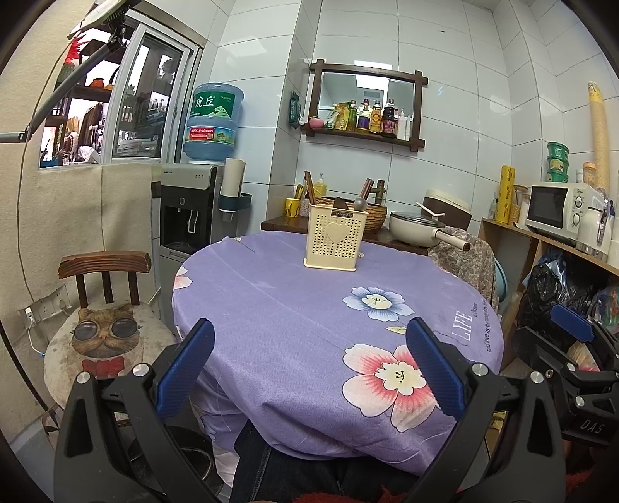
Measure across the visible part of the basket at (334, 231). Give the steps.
Physical size ~ 13.4 cm
Opposite edges: (307, 234), (360, 241)
Size in pixels = sqrt((360 - 307)**2 + (241 - 234)**2) = 53 px
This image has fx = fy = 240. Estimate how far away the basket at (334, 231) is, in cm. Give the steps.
Depth = focal length * physical size / size in pixels = 240 * 13.4 / 53 = 60.7 cm
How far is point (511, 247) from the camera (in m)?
1.125
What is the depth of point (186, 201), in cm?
94.2
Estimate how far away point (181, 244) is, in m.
1.048
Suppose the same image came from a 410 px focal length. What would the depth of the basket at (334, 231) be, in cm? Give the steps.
Depth = focal length * physical size / size in pixels = 410 * 13.4 / 53 = 103.7 cm
